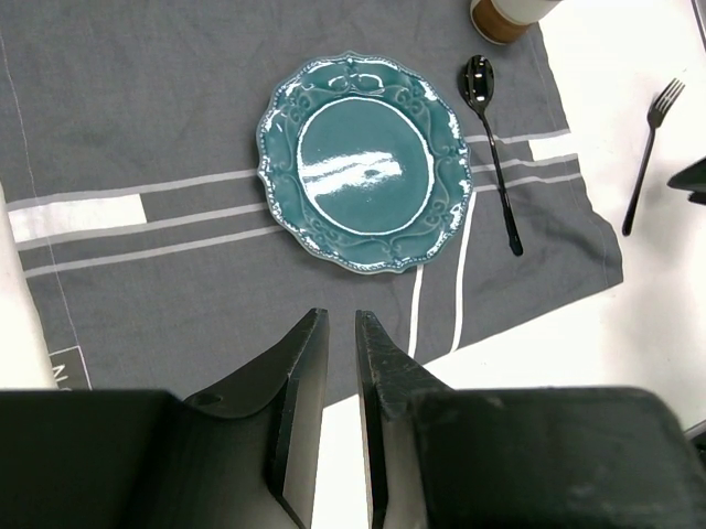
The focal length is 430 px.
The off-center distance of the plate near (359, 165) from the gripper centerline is 9 mm right.
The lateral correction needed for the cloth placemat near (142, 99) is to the left.
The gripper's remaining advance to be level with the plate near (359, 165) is 244 mm.
